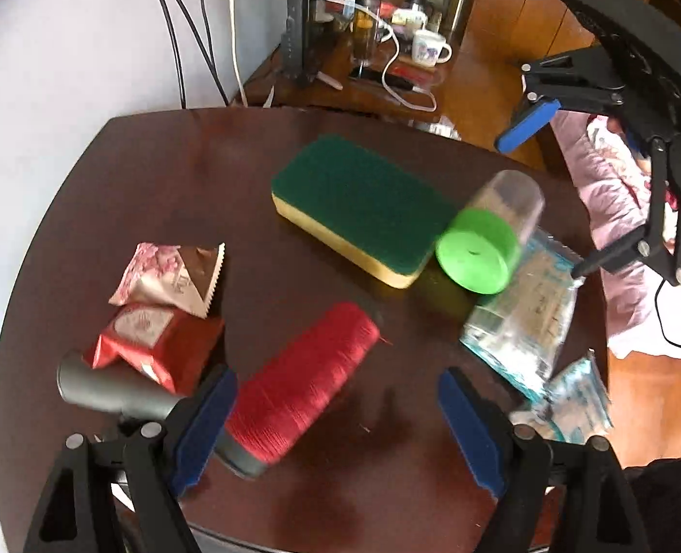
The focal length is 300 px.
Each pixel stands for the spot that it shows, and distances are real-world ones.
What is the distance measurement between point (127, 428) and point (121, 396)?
2.1cm

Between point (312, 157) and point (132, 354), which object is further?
point (312, 157)

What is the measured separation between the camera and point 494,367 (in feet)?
0.527

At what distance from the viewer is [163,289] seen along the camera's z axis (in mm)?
163

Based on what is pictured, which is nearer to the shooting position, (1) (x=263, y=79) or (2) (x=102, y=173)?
(2) (x=102, y=173)

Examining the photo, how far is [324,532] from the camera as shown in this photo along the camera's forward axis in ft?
0.420

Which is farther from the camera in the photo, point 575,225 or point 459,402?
point 575,225

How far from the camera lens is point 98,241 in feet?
0.648

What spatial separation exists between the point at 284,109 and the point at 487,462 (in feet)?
1.013

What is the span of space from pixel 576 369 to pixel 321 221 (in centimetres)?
21.5

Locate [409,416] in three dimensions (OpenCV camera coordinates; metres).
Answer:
(0.041, 0.082, 0.160)

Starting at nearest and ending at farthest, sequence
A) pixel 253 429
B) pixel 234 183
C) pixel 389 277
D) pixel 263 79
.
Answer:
pixel 253 429 < pixel 389 277 < pixel 234 183 < pixel 263 79

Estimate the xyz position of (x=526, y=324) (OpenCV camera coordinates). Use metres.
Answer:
(0.123, 0.031, 0.168)

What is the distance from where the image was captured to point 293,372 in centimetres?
13.7

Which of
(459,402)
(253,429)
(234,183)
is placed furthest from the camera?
(234,183)

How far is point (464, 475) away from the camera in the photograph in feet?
0.473

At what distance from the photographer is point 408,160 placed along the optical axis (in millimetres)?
238

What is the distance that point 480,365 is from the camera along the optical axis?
0.565 ft

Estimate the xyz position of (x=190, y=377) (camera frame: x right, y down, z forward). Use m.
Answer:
(-0.079, 0.053, 0.138)

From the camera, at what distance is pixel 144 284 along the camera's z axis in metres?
0.161

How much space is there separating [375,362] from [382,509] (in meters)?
0.093

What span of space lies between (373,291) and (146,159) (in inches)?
9.87

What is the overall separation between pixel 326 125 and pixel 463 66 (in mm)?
2682
